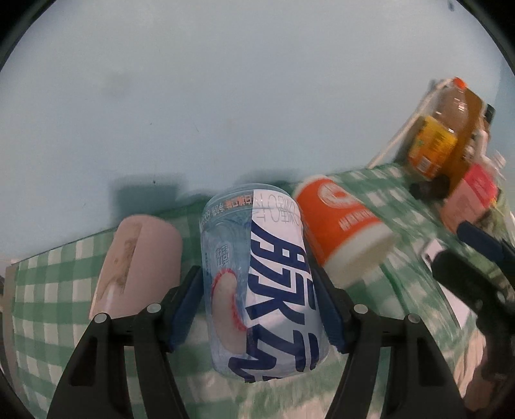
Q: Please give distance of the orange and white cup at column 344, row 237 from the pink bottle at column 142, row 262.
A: 162 mm
